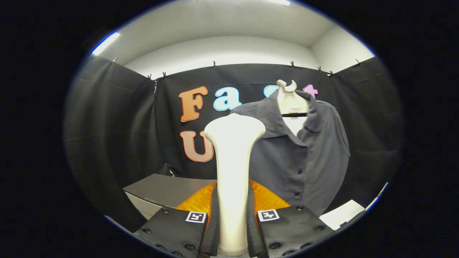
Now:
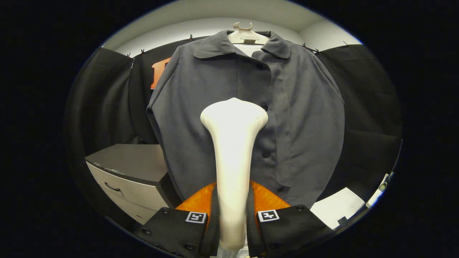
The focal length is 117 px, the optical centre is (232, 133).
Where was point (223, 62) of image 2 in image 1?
[279, 141]
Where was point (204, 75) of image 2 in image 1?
[266, 152]
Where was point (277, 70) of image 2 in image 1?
[311, 144]
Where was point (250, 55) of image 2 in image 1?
[296, 134]
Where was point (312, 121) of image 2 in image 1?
[325, 173]
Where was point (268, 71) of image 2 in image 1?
[306, 148]
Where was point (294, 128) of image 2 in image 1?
[315, 180]
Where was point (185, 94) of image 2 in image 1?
[255, 167]
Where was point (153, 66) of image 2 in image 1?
[180, 95]
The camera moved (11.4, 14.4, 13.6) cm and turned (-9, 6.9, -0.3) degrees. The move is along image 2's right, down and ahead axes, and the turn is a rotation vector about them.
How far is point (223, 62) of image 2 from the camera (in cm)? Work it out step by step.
Match in image 1: (279, 141)
Lens distortion: too large to triangulate
Depth by eye ≈ 19.8 cm
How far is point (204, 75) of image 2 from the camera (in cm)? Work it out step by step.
Match in image 1: (266, 152)
Lens distortion: too large to triangulate
Depth by eye ≈ 20.0 cm
